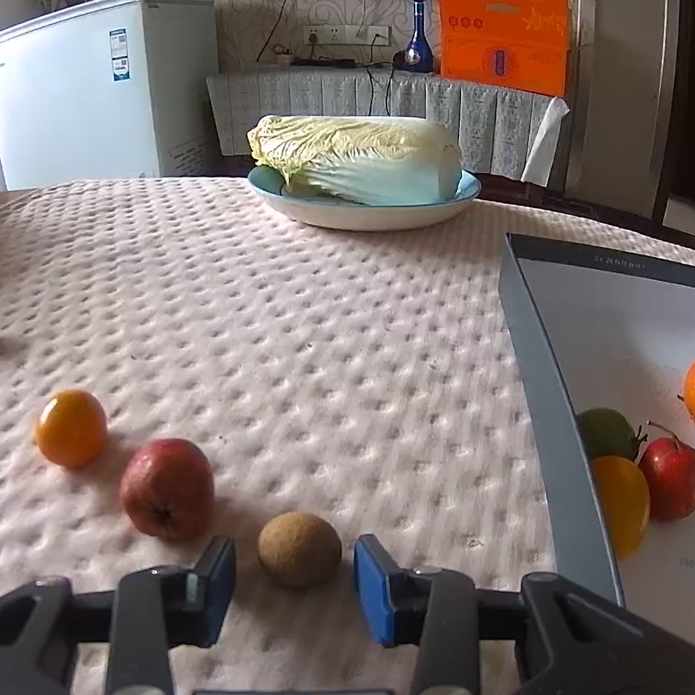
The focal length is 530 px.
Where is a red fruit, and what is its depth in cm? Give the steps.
Position in the image: (165, 481)
Opposite edges: (166, 438), (166, 539)
Apparent span = 539 - 438 = 101 px
Actual span ~ 3.5 cm
Depth = focal length * actual span / apparent span = 530 * 3.5 / 101 = 18.4 cm
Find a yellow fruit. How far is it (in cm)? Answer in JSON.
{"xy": [621, 484], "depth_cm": 14.9}
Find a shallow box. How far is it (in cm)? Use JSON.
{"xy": [609, 328], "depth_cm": 27.4}
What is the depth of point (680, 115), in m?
1.344
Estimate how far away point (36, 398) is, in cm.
25.2
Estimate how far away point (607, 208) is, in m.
1.718
